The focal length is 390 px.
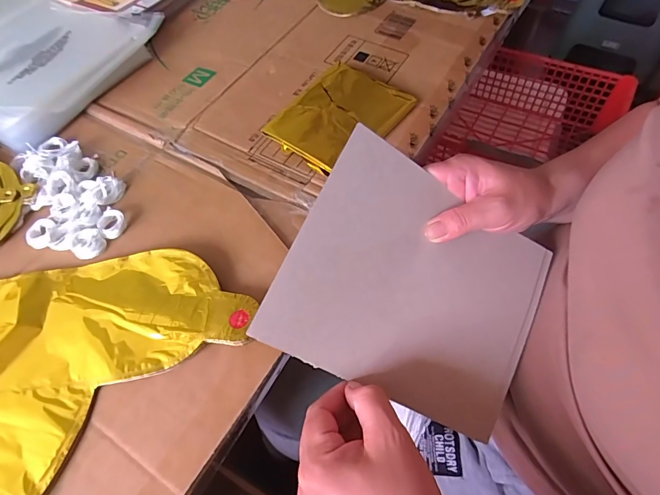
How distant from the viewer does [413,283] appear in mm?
303

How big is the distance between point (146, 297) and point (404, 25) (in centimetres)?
49.4

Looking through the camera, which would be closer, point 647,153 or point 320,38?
point 647,153

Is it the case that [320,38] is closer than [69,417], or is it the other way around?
[69,417]

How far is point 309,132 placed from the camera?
1.384ft

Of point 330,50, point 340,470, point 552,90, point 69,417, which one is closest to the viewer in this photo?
point 340,470

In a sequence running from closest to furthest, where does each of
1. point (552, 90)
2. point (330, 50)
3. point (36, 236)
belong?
point (36, 236)
point (330, 50)
point (552, 90)

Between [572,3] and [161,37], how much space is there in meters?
2.22

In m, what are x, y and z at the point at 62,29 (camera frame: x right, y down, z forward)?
(-0.371, -0.301, 0.545)

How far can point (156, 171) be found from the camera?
422mm

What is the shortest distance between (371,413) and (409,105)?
350mm

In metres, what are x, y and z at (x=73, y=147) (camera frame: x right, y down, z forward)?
(-0.287, -0.111, 0.440)

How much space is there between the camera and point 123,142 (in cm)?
45.0

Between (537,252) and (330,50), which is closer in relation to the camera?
(537,252)

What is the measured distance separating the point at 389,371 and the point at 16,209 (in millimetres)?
396

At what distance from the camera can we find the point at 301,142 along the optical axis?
415 mm

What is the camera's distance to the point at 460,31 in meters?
0.55

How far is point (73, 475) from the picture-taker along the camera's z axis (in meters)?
0.27

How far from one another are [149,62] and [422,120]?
0.37 m

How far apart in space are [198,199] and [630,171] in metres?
0.35

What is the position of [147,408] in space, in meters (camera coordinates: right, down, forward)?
(-0.138, 0.122, 0.297)

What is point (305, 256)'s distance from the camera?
26.9 cm

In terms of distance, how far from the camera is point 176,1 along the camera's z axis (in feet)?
1.94
